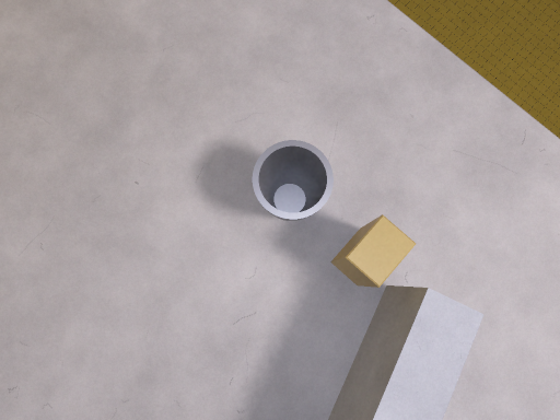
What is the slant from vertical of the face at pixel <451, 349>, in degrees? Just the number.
90
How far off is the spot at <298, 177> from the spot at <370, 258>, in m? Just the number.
0.086
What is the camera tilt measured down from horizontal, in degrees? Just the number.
81
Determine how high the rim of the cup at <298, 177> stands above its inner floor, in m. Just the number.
0.062
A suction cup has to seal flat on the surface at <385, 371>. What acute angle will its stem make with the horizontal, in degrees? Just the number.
0
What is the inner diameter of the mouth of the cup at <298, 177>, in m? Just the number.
0.039
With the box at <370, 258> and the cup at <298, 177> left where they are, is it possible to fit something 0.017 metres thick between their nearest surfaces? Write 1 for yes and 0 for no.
1
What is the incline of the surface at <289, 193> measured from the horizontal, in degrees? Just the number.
0
